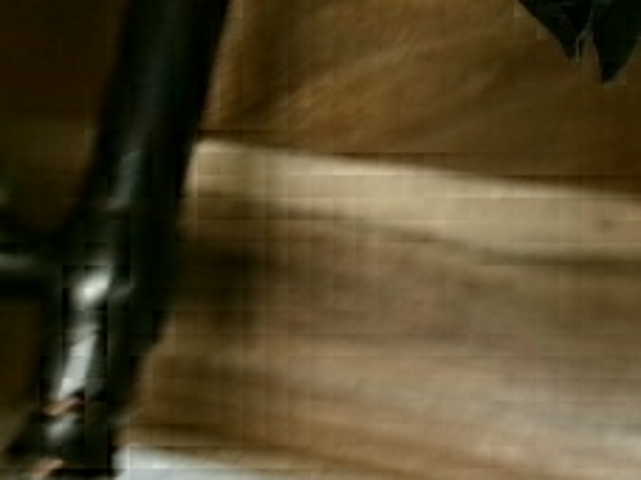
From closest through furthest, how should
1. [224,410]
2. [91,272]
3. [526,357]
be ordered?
[91,272]
[526,357]
[224,410]

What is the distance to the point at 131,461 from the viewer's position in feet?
0.911

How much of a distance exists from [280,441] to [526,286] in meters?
0.083

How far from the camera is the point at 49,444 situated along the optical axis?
192 millimetres

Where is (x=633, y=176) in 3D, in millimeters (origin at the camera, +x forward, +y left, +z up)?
(237, -88, 18)

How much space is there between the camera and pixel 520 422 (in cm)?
23.4

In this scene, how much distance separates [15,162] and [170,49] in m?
0.066

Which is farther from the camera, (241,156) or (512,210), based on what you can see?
(241,156)

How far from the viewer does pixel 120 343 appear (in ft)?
0.644

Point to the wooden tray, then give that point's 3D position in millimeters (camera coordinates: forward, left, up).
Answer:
(602,317), at (233, -77, -21)

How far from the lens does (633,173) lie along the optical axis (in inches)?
9.33

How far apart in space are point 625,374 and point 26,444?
0.147 m

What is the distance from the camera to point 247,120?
0.902 feet

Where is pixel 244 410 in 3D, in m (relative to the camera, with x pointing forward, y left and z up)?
(0.258, 0.022, -0.049)

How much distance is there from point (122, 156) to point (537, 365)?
0.121 metres

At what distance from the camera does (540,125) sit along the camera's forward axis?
0.247m

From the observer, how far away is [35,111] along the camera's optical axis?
0.826 feet
